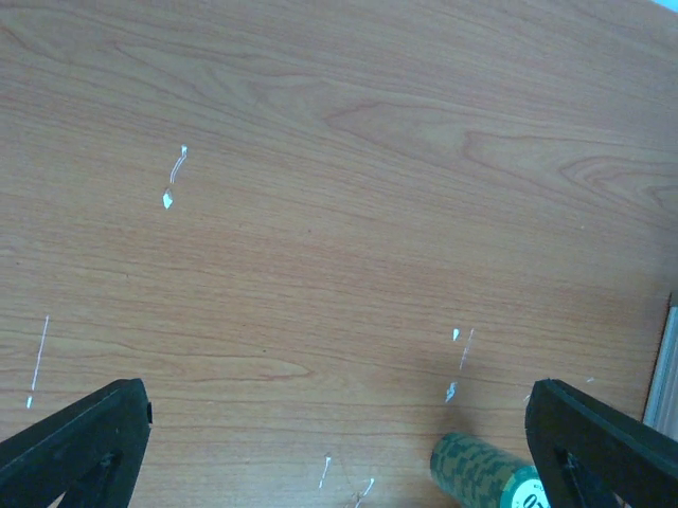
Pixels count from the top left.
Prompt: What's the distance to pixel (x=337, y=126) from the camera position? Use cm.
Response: 28.1 centimetres

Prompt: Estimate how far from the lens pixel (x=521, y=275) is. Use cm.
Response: 30.9 centimetres

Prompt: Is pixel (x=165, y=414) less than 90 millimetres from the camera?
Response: Nope

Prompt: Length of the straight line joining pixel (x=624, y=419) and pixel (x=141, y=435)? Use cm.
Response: 9.6 centimetres

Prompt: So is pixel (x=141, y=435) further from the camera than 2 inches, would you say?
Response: Yep

